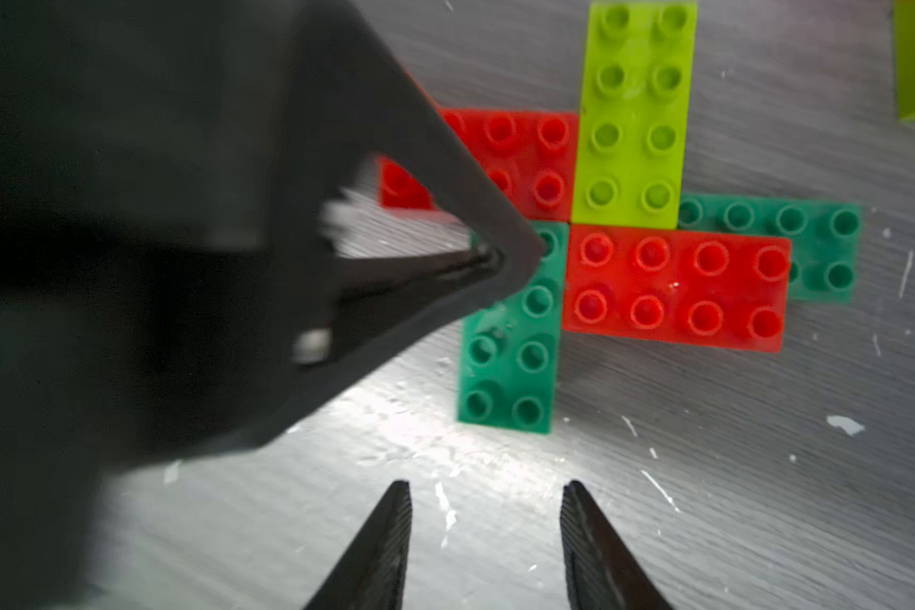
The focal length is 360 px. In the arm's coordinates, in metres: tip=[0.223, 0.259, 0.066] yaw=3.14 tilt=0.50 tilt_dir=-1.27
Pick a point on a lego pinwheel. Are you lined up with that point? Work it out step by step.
Lego pinwheel: at (674, 287)
Spot straight below the gripper: (516, 422)
Error right in the picture ≈ 0.050 m
Error up in the picture ≈ 0.053 m
Picture right, in the arm's axes = (cos(yaw), sin(yaw)) = (cos(3.14), sin(3.14)) = (-1.000, 0.002)
Picture up, in the arm's axes = (-sin(yaw), cos(yaw)) = (-0.002, -1.000)
Move = error right × picture right + error up × picture up = 0.050 × (-1.000, 0.002) + 0.053 × (-0.002, -1.000) = (-0.050, -0.053) m
Target = tip + move = (0.223, 0.259) + (-0.050, -0.053) = (0.173, 0.206) m
Distance to move = √((-0.050)² + (-0.053)²) = 0.073 m
Lined up (within 0.02 m)? 0.073 ≥ 0.02, so no
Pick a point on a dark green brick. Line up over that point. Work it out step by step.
Dark green brick: at (823, 248)
Spot straight below the gripper: (516, 422)
Error right in the picture ≈ 0.099 m
Error up in the picture ≈ 0.065 m
Picture right, in the arm's axes = (cos(yaw), sin(yaw)) = (cos(3.14), sin(3.14)) = (-1.000, 0.002)
Picture up, in the arm's axes = (-sin(yaw), cos(yaw)) = (-0.002, -1.000)
Move = error right × picture right + error up × picture up = 0.099 × (-1.000, 0.002) + 0.065 × (-0.002, -1.000) = (-0.099, -0.065) m
Target = tip + move = (0.223, 0.259) + (-0.099, -0.065) = (0.124, 0.194) m
Distance to move = √((-0.099)² + (-0.065)²) = 0.118 m
Already lined up (within 0.02 m)? 0.118 ≥ 0.02, so no
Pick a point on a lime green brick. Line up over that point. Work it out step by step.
Lime green brick: at (629, 116)
Spot straight below the gripper: (516, 422)
Error right in the picture ≈ 0.037 m
Error up in the picture ≈ 0.099 m
Picture right, in the arm's axes = (cos(yaw), sin(yaw)) = (cos(3.14), sin(3.14)) = (-1.000, 0.002)
Picture up, in the arm's axes = (-sin(yaw), cos(yaw)) = (-0.002, -1.000)
Move = error right × picture right + error up × picture up = 0.037 × (-1.000, 0.002) + 0.099 × (-0.002, -1.000) = (-0.037, -0.099) m
Target = tip + move = (0.223, 0.259) + (-0.037, -0.099) = (0.186, 0.160) m
Distance to move = √((-0.037)² + (-0.099)²) = 0.106 m
Already lined up (within 0.02 m)? 0.106 ≥ 0.02, so no
